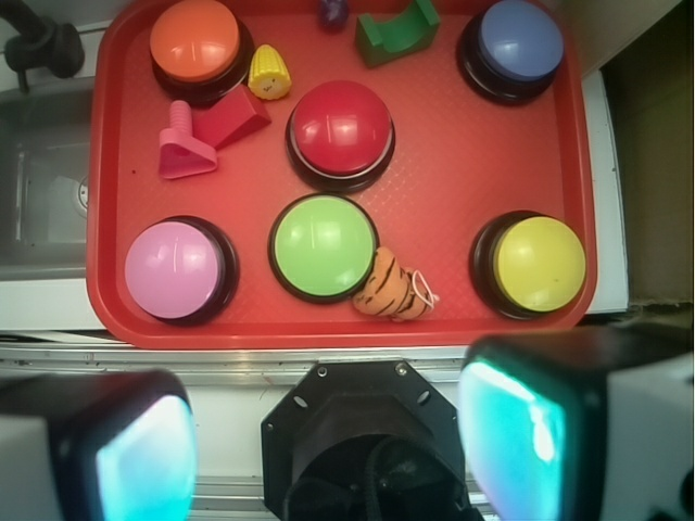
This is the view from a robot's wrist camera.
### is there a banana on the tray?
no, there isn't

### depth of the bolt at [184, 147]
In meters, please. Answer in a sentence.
The bolt at [184, 147] sits about 0.256 m away.

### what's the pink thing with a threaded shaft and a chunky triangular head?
it's a toy plastic bolt.

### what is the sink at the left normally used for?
it's used for washing things like hands or dishes.

